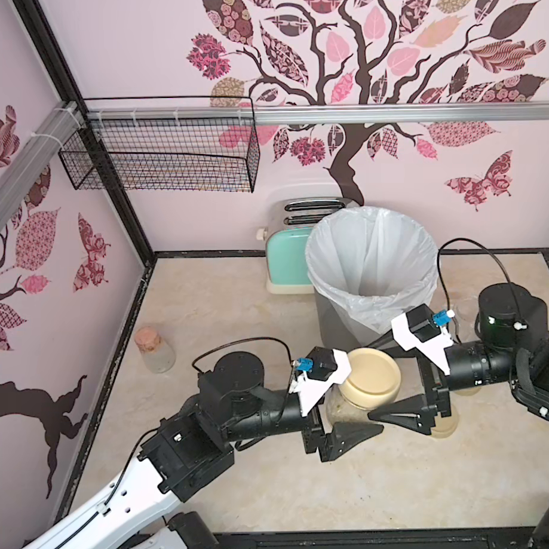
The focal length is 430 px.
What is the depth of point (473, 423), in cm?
92.1
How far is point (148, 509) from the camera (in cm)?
45.7
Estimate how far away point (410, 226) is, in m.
0.909
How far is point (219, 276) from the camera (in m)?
1.190
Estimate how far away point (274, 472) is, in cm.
86.0
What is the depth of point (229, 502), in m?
0.828
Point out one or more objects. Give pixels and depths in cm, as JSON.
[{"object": "small jar pink lid", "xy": [156, 352], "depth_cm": 93.8}, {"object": "mint green toaster", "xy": [287, 242], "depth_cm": 102.5}]
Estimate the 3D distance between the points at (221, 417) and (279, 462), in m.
0.439
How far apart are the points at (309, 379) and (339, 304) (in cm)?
30.2
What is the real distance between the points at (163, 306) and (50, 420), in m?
0.363
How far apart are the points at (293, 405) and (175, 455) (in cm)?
14.6
